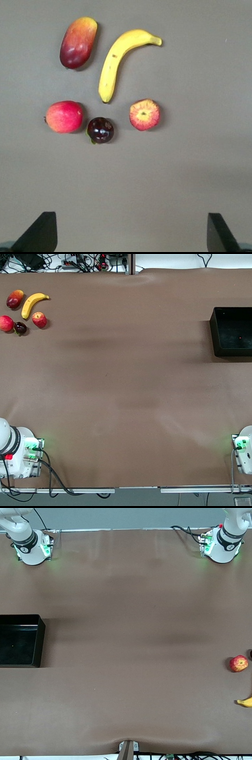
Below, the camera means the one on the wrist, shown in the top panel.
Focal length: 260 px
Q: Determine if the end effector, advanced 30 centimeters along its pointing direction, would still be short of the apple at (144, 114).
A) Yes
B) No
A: A) Yes
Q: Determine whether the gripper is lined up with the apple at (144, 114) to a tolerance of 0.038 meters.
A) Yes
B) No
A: B) No
